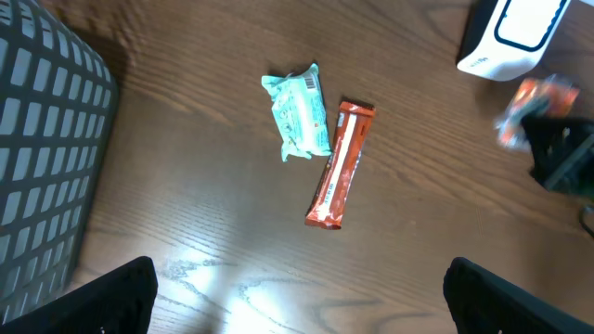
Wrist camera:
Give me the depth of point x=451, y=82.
It's 0.448 meters away.
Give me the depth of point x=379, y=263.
It's 0.450 meters away.
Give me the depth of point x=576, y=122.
It's 0.277 meters away.
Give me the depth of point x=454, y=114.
It's 0.451 meters away.
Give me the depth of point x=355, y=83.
It's 0.432 meters away.
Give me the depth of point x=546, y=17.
It's 0.374 meters away.
